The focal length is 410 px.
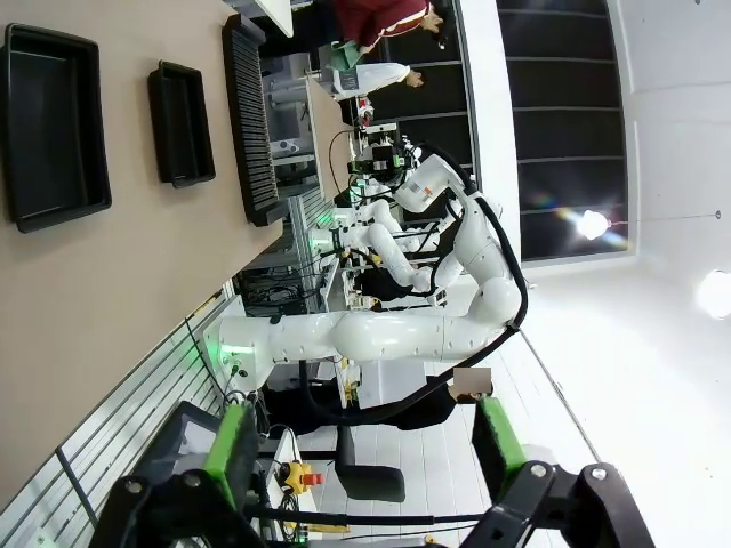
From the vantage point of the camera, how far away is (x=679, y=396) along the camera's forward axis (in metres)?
2.527

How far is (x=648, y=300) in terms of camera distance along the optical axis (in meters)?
3.794

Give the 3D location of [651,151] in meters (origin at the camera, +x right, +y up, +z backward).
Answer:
(3.520, 1.584, -4.036)

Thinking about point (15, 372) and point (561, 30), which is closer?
point (15, 372)

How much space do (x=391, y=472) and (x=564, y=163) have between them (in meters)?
4.501

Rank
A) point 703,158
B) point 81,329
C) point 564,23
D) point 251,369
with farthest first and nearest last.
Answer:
point 564,23 → point 703,158 → point 251,369 → point 81,329

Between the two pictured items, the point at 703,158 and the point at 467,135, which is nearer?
the point at 703,158

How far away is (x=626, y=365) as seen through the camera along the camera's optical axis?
10.059 ft

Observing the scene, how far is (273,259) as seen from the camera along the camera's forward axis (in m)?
2.169

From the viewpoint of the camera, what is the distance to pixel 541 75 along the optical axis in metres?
4.428

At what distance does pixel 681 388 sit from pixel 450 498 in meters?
2.140

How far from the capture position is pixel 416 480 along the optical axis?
8.016ft

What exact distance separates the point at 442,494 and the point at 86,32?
104.71 inches

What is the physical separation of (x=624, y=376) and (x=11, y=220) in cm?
379.3

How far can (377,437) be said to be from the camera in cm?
288.7

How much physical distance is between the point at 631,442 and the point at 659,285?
2.498 m

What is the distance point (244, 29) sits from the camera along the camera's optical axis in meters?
0.775

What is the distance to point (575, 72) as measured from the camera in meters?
4.355

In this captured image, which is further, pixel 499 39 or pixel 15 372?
pixel 499 39

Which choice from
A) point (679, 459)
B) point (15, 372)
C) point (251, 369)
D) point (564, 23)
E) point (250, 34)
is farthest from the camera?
point (564, 23)

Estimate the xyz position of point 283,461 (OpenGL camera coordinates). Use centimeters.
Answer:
(-25.1, -56.0, -117.1)

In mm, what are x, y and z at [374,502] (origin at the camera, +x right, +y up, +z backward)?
(55, -1394, -2323)

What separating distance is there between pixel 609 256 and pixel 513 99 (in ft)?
8.120
